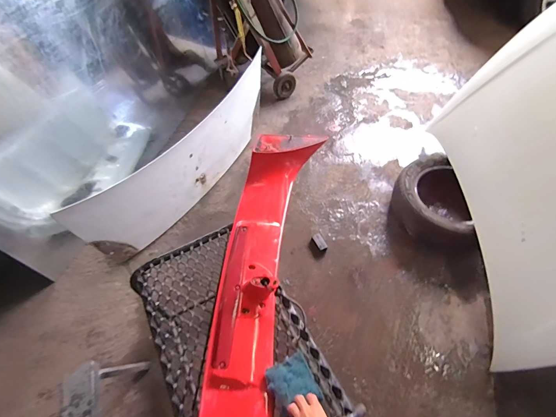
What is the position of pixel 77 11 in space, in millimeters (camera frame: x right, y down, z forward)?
(-1004, -983, 1556)

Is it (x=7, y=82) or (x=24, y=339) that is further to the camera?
(x=24, y=339)

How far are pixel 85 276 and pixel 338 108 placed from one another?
2071 mm

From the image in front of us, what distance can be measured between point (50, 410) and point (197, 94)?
7.729 ft

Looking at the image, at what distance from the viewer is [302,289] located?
4.735ft

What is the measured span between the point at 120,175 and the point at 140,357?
1.286 metres

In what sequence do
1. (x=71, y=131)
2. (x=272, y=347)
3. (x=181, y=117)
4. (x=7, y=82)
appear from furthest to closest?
(x=181, y=117), (x=71, y=131), (x=7, y=82), (x=272, y=347)

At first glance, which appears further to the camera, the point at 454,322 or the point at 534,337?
the point at 454,322

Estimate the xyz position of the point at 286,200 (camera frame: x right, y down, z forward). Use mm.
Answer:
(34, -26, 1093)

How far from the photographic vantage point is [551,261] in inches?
46.07

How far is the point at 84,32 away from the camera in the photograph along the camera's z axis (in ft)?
5.314

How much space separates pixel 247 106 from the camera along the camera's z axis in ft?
6.120

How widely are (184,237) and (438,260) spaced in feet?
4.583

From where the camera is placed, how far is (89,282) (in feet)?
5.190

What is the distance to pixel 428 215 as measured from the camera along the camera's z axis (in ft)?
5.073

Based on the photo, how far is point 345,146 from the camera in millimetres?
2159

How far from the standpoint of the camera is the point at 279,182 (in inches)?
45.20

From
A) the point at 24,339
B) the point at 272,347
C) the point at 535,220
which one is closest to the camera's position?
the point at 272,347

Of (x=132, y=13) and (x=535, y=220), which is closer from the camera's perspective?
(x=535, y=220)

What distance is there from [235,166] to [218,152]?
0.250 m

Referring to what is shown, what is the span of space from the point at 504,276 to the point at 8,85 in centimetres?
232.3

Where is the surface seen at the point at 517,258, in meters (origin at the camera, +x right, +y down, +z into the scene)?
(1.017, 0.213, 1.252)

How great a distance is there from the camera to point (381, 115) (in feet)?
7.779
